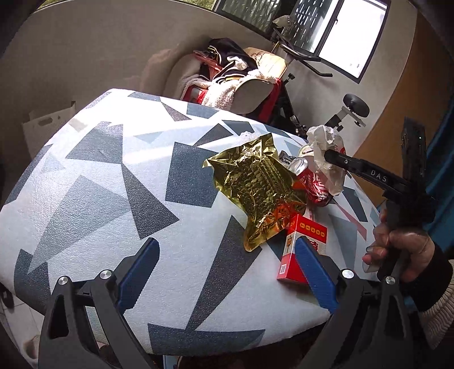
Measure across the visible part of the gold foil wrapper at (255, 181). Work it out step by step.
True size: about 12.4 cm
Opposite edges: (237, 146), (280, 230)
Size in pixels = sqrt((280 - 237)^2 + (230 - 146)^2) = 94 px
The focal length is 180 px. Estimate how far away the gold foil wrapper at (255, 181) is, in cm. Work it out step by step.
Depth = focal length * true size / size in pixels = 180 * 12.4 / 94 = 23.7 cm
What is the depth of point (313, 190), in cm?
29.4
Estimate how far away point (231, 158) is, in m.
0.218
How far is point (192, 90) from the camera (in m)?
0.872
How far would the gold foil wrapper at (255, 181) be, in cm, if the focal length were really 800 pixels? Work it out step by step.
Depth = focal length * true size / size in pixels = 800 * 12.4 / 94 = 105.5 cm
